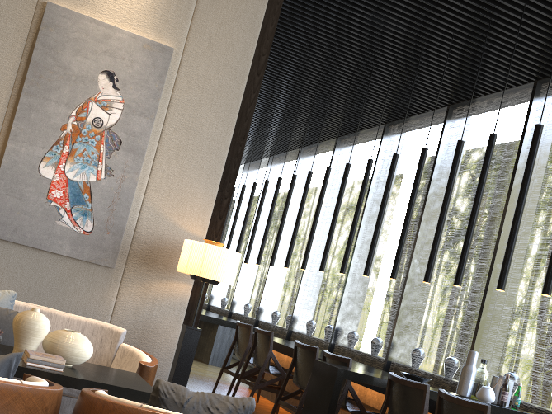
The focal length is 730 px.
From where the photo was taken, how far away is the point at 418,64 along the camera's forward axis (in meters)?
7.53

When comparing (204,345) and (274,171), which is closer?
(204,345)

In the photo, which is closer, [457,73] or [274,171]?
[457,73]

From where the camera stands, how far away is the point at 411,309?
8.71 meters

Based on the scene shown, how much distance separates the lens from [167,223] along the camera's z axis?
15.9 ft

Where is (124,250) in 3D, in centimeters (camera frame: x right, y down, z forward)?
(-99, 28, 473)

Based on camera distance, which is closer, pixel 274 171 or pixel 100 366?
pixel 100 366

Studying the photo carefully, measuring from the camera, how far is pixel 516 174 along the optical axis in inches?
294

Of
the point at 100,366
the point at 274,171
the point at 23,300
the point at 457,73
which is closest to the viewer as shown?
the point at 100,366

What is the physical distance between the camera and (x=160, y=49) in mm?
4839

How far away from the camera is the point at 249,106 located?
508 centimetres

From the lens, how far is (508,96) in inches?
318

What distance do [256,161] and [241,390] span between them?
7367mm

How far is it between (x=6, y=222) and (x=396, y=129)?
6.98 m

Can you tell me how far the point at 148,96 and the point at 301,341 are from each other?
686 centimetres

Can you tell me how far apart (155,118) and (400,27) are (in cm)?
323

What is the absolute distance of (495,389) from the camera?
549 cm

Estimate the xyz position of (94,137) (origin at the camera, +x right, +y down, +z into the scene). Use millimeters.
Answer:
(-1156, -443, 4654)

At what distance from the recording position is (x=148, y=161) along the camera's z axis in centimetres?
482

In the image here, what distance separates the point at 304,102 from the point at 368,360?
369 centimetres

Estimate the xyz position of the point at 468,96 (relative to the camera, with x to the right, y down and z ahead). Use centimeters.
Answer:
(218, -125, 851)

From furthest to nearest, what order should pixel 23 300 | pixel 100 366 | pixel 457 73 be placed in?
pixel 457 73 > pixel 23 300 > pixel 100 366

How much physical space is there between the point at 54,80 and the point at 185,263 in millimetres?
1405
